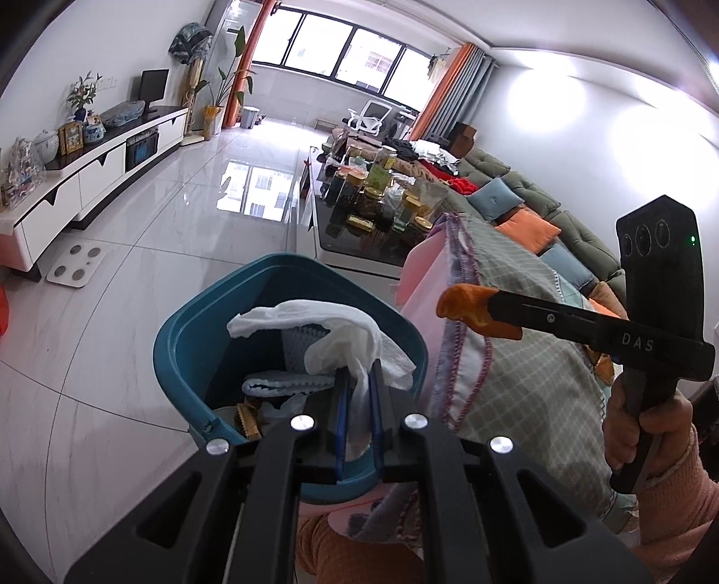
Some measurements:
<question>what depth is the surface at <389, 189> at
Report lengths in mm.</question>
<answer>Approx. 1143 millimeters</answer>
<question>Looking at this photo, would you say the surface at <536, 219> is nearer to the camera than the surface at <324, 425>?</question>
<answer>No</answer>
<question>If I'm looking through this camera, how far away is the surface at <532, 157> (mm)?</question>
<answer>Approx. 2171 millimeters</answer>
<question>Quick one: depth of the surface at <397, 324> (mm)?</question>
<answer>Approx. 282 millimeters</answer>
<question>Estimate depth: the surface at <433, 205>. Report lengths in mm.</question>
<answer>Approx. 1165 millimeters</answer>
